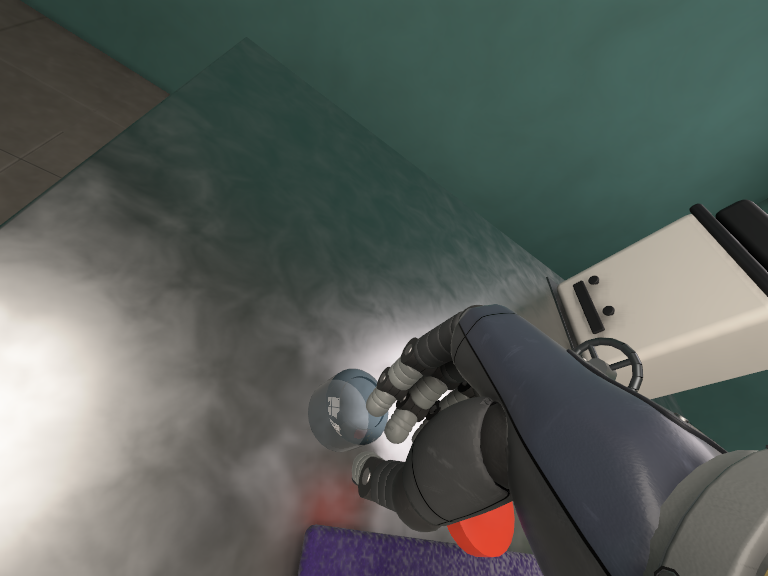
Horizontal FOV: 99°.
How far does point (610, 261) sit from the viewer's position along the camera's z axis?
87.3cm

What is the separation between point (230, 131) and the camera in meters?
0.481

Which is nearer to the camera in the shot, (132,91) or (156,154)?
(156,154)

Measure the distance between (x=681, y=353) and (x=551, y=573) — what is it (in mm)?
874

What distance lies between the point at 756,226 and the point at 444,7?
1.351m

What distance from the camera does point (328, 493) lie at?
0.310 metres

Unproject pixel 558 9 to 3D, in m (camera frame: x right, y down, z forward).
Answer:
(0.718, -1.145, 1.347)

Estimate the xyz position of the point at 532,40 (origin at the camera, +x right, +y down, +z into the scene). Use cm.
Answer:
(64.8, -108.0, 142.9)

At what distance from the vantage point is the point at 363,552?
0.943 feet

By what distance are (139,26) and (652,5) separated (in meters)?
2.190

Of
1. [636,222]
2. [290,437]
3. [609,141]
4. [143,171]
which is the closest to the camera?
[290,437]

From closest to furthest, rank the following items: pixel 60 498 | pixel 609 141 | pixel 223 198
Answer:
pixel 60 498 < pixel 223 198 < pixel 609 141

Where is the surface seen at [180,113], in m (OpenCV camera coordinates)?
(-0.273, -0.234, 0.439)

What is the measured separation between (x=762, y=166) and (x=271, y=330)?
2.704m

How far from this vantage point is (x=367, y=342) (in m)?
0.435

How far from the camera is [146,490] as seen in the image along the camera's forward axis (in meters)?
0.236

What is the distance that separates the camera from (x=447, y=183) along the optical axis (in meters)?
1.975

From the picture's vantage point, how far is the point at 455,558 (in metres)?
0.337

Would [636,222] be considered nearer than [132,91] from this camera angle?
No

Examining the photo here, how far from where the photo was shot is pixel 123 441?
0.793ft

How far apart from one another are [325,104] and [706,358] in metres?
0.986

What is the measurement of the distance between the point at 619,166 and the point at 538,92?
67.9cm

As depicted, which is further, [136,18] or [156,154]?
[136,18]
